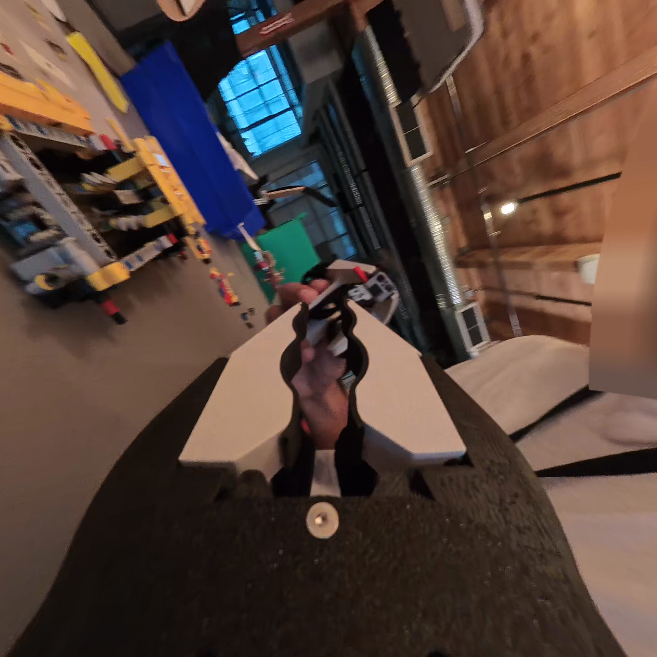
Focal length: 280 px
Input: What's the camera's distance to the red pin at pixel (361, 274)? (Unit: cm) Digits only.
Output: 18.6
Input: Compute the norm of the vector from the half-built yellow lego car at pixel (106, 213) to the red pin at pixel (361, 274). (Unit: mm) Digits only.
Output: 162
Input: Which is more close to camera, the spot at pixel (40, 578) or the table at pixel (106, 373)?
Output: spot at pixel (40, 578)
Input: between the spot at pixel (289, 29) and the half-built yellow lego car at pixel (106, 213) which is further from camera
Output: spot at pixel (289, 29)
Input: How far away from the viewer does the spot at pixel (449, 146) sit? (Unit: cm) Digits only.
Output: 371.0
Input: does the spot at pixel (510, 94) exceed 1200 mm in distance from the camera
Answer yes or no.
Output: yes
